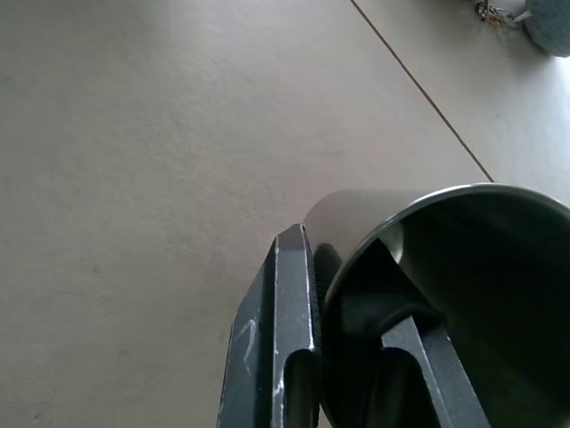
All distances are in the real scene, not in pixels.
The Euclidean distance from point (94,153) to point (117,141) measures 9 millimetres.
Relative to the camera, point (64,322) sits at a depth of 110 millimetres.
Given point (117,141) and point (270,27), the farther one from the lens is point (270,27).
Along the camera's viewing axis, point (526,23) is 241 millimetres out.
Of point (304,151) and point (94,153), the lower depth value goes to point (94,153).
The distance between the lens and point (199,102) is 149 millimetres.
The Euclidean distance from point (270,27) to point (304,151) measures 65 millimetres.
